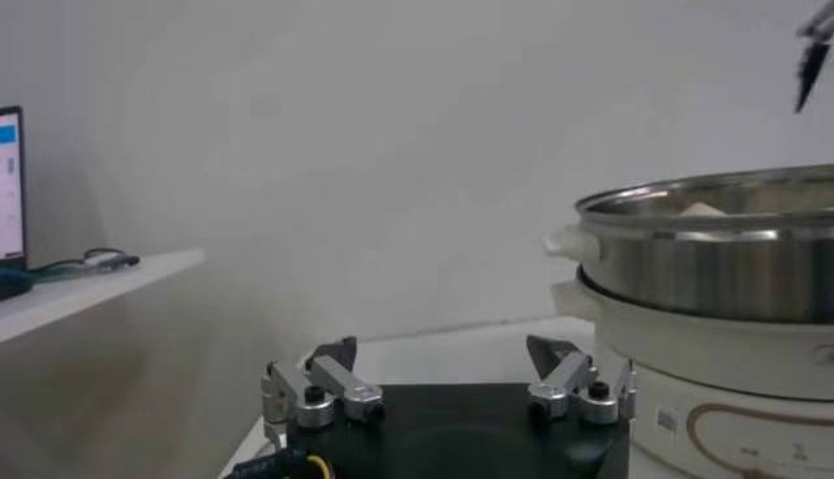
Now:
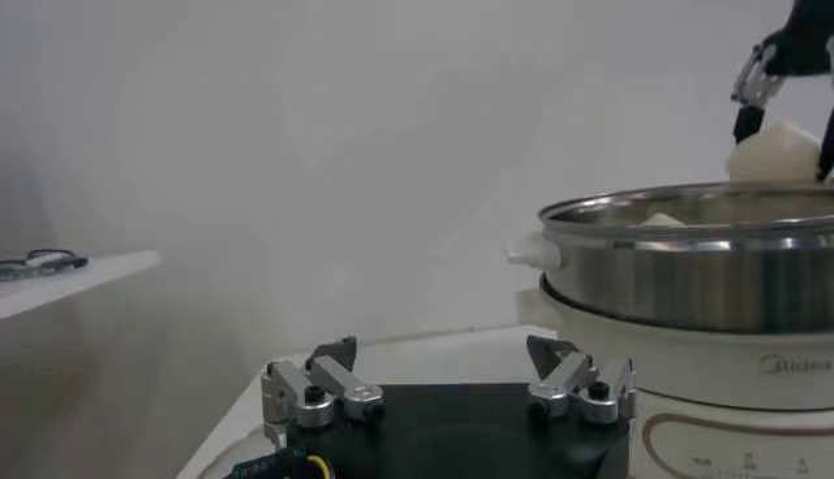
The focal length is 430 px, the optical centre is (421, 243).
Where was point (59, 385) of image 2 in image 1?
[115, 376]
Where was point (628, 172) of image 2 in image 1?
[664, 161]
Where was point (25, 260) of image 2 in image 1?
[83, 260]
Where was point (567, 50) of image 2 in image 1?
[599, 38]
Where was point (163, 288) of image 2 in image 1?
[207, 283]
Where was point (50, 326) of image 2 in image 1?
[106, 320]
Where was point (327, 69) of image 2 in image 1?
[359, 68]
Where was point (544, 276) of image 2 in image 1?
[580, 268]
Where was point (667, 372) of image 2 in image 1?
[711, 363]
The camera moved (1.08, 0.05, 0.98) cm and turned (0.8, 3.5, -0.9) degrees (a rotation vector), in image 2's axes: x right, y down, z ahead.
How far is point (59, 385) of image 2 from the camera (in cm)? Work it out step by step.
Match in image 1: (115, 376)
Lens distortion: small
With the camera's turn undone = (115, 376) rotated by (-0.8, -3.5, 0.9) degrees = (70, 384)
Parallax in x = 70 - 59 = 11 px
Pixels from centre = 70 - 421 = -351 px
Depth = (focal length · move right - pixels from centre · move ahead) / parallax = (430 · 1.08 - (-351) · 0.98) / 11 = (464.4 - (-343.98)) / 11 = 808.38 / 11 = 73.5 cm
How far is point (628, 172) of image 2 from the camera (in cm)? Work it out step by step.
Match in image 1: (664, 161)
Lens distortion: small
With the camera's turn undone = (664, 161) rotated by (-0.8, -3.5, 0.9) degrees = (631, 173)
Parallax in x = 631 - 628 = 3 px, too small to triangulate
Estimated depth ≈ 68.7 cm
